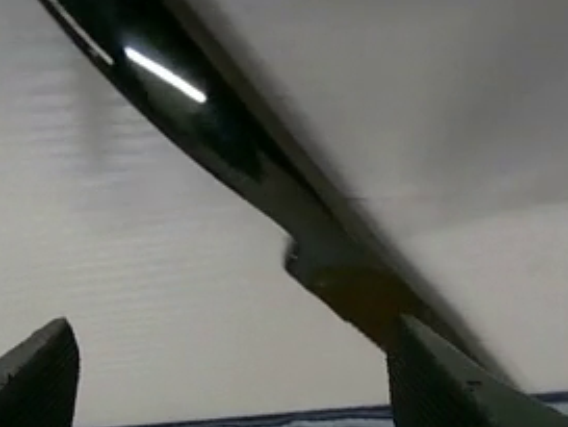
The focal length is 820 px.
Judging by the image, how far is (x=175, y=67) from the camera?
0.119 m

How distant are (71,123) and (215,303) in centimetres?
6.5

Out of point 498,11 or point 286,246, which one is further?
point 286,246

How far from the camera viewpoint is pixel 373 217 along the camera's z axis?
16.3 cm

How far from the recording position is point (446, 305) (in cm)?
19.2

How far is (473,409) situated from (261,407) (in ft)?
0.480

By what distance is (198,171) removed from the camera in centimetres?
14.9

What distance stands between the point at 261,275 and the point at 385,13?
74 millimetres

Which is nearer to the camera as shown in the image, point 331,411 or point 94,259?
point 94,259

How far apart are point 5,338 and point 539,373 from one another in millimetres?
142

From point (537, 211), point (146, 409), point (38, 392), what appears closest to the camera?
point (38, 392)

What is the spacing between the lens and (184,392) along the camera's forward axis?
0.745ft

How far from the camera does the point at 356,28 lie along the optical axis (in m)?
0.124

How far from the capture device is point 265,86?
0.436ft

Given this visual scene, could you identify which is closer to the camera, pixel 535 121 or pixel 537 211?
pixel 535 121

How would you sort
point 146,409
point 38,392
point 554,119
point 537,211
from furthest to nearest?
point 146,409
point 537,211
point 554,119
point 38,392

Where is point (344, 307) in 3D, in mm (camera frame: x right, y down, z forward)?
(13, 21, 184)

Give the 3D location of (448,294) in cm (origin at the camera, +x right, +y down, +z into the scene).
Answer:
(3.7, 1.9, 18.9)

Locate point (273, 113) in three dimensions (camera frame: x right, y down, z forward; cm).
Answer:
(-0.2, -1.7, 13.8)

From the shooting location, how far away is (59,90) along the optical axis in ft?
0.429

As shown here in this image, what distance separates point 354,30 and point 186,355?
0.111 metres

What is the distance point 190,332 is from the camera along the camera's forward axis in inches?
7.82

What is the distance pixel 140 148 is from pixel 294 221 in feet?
0.107
